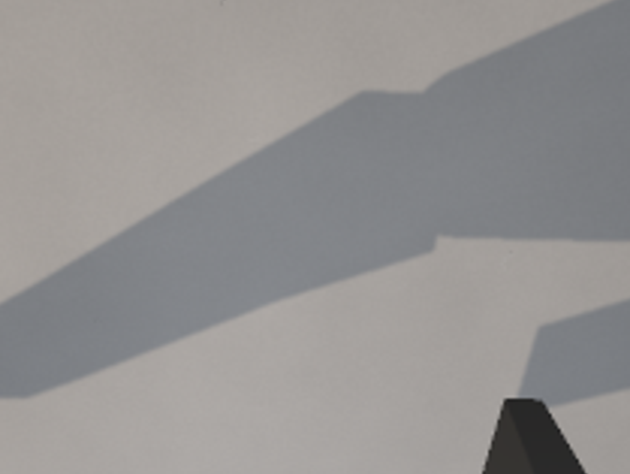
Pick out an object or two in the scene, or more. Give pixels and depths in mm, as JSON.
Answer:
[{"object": "tray", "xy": [227, 264], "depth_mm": 126}]

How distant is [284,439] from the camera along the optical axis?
0.492ft

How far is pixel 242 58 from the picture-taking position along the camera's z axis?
10.6cm

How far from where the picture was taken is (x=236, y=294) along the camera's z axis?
129 millimetres

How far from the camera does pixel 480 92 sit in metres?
0.113

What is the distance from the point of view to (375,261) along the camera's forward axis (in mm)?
128

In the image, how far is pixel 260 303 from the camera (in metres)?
0.131

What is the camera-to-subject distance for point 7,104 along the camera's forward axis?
0.350 ft

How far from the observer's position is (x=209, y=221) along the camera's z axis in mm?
121
